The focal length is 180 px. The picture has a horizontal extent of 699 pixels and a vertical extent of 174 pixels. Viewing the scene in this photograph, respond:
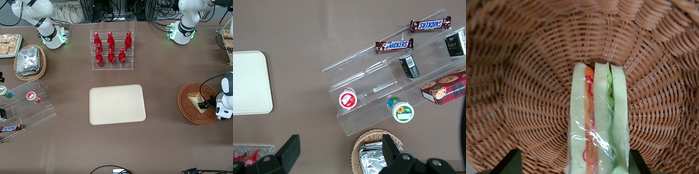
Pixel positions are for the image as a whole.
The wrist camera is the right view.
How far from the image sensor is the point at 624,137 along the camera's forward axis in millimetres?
150

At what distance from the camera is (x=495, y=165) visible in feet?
0.746

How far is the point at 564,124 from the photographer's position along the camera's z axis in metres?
0.223

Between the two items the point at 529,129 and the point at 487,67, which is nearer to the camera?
the point at 487,67

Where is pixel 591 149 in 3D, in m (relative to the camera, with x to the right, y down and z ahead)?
(0.007, 0.052, 0.147)

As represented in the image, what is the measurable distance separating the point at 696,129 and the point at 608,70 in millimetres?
119

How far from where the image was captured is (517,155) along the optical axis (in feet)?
0.466

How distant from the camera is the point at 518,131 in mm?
239

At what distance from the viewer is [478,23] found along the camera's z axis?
0.154m

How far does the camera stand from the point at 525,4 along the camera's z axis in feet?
0.505

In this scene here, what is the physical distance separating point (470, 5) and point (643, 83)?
0.168m

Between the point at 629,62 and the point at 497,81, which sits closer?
the point at 629,62

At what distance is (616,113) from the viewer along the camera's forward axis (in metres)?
0.154

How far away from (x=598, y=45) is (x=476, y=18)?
0.106 m

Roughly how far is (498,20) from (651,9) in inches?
5.03

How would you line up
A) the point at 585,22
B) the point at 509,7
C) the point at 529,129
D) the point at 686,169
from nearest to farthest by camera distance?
the point at 509,7, the point at 585,22, the point at 686,169, the point at 529,129

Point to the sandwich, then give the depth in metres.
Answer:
(598, 133), 0.149 metres

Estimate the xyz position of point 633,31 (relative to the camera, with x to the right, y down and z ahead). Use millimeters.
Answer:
(48, -53, 175)
